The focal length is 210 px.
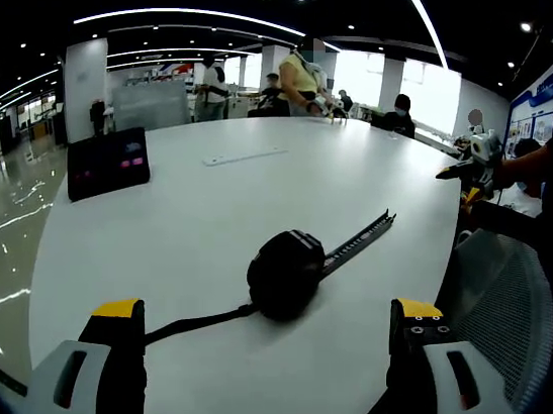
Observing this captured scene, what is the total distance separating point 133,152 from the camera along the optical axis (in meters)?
0.430

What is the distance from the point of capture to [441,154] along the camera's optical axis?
1313 mm

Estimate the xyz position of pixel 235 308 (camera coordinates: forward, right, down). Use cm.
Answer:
(22.4, -4.8, 11.8)

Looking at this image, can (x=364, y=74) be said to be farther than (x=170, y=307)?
Yes

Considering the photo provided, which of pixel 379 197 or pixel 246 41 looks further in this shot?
pixel 246 41

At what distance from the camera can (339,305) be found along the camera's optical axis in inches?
9.55

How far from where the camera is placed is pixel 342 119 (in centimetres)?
181.1

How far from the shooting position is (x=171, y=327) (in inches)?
7.21

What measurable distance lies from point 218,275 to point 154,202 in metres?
0.235

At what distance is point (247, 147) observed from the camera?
734 millimetres

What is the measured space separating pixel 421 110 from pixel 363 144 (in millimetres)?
4594

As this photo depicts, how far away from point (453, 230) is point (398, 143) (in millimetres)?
1076

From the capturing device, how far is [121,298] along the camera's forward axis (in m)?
0.201

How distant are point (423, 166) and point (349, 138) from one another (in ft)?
1.427

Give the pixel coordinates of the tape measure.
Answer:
[286, 273]

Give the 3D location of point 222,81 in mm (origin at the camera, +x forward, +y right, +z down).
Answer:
(2553, -746, -1760)

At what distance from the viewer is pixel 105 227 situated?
30.0 centimetres

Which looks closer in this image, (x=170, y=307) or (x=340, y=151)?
(x=170, y=307)
